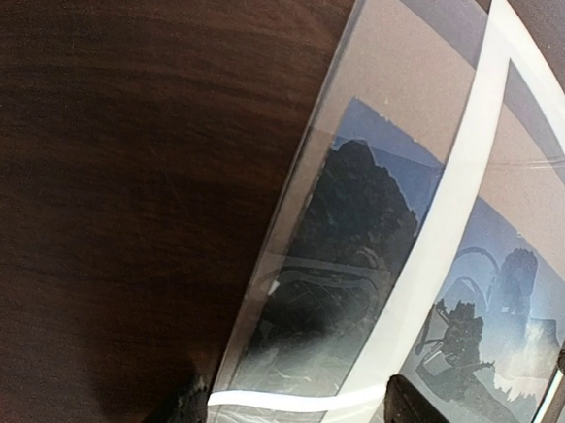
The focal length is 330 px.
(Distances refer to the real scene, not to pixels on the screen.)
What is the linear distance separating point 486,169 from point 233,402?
0.493 feet

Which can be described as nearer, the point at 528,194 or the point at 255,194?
the point at 255,194

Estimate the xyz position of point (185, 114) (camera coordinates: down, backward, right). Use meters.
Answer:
(-0.028, -0.088, -0.028)

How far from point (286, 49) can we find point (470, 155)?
0.10 metres

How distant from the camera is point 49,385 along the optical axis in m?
0.07

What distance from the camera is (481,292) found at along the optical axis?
0.14 metres

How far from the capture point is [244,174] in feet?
0.31

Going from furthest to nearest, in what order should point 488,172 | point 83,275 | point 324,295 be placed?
point 488,172 → point 324,295 → point 83,275

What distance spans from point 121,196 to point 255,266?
1.75 inches

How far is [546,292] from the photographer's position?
0.18 m

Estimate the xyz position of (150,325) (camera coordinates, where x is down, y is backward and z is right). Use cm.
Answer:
(3.3, -8.7, -3.9)

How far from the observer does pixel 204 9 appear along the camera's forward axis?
88 millimetres

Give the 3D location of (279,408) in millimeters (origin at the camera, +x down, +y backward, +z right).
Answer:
(71, -103, -2)

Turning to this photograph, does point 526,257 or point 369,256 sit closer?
point 369,256

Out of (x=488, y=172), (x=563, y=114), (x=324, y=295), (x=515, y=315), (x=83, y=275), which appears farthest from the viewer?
(x=563, y=114)

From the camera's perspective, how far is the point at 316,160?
0.10 metres

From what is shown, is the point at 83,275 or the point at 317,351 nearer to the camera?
the point at 83,275

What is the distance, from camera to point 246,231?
0.10 metres

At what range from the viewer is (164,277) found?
88 millimetres

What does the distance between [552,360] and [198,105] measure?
0.33 metres

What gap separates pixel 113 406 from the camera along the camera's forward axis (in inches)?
3.25

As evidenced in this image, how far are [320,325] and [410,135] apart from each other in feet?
0.26

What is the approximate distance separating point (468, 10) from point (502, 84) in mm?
45
